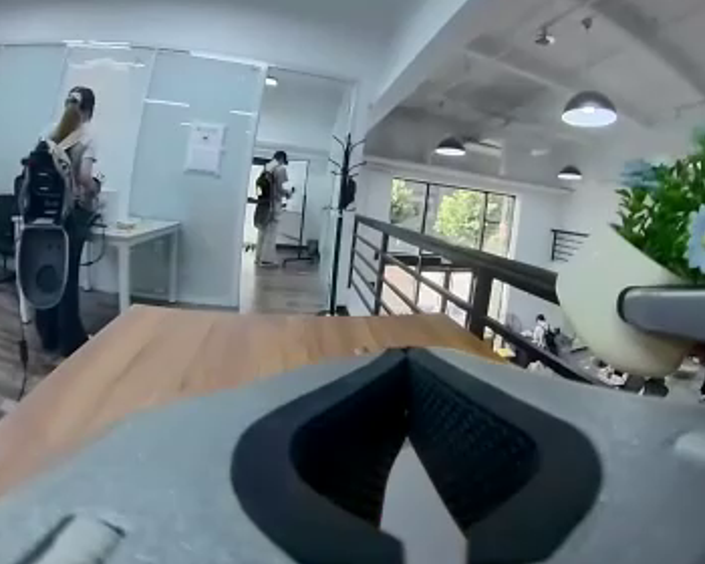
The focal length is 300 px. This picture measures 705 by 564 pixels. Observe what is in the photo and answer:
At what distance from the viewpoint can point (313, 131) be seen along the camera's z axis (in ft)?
14.87

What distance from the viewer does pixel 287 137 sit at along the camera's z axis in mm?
4514

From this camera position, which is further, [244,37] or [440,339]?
[244,37]

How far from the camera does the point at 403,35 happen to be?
1.99 m

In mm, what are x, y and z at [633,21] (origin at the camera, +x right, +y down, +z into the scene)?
(3147, -2795, 1677)

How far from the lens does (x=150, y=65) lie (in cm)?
228.2

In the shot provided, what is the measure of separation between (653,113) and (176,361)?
701.3cm

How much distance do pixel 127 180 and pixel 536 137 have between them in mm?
7233

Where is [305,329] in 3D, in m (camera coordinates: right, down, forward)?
(-0.137, 0.138, 0.916)

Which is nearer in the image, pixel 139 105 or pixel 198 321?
pixel 198 321

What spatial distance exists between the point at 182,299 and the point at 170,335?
8.372 feet

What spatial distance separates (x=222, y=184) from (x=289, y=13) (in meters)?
1.87

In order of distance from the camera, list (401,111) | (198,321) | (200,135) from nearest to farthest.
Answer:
(198,321), (200,135), (401,111)

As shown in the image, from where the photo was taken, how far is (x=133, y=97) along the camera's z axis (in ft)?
7.70

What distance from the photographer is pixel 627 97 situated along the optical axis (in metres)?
3.14

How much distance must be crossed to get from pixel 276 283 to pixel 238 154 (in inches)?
75.48

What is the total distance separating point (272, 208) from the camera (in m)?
4.71

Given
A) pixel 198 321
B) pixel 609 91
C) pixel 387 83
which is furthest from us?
pixel 609 91

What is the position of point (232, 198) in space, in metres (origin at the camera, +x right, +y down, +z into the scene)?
(-1.162, -0.750, 2.811)

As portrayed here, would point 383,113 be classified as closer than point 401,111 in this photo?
Yes

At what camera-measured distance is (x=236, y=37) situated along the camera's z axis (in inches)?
91.92

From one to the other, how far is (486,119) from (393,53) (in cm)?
424.6

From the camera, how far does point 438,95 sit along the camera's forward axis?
4698 millimetres
